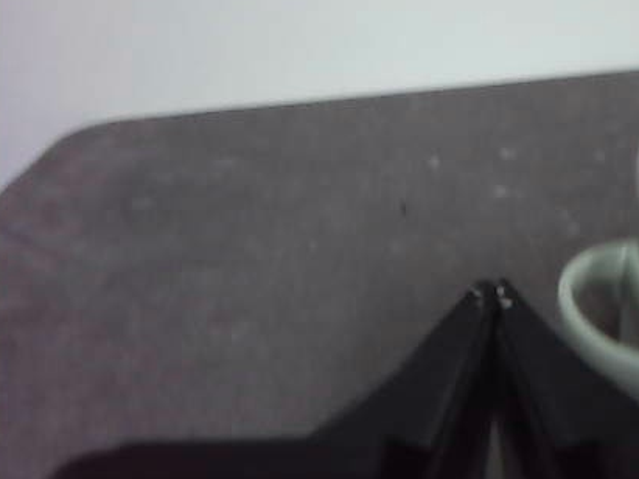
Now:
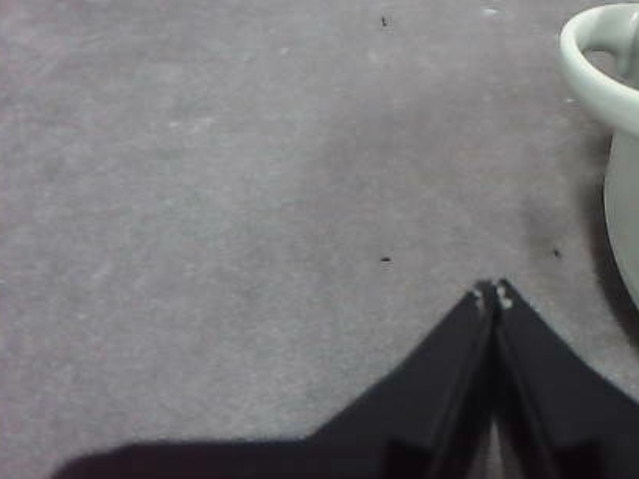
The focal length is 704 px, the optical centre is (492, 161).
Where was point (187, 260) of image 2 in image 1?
out of view
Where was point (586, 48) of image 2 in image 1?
[581, 293]
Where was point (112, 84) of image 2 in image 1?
[158, 293]
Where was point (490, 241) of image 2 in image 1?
hidden
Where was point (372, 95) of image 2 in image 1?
[395, 289]
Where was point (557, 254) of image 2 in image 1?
hidden
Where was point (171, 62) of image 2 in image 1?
[211, 266]
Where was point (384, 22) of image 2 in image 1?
[404, 209]
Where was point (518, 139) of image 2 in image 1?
hidden
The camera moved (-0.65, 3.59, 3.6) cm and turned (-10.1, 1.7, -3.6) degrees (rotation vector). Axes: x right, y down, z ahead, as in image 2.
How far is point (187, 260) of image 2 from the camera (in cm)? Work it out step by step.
Same point in image 1: out of view, so can't triangulate
Depth ≈ 30.0 cm
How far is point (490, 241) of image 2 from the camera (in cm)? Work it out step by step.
Same point in image 1: hidden, so can't triangulate
Depth ≈ 31.3 cm
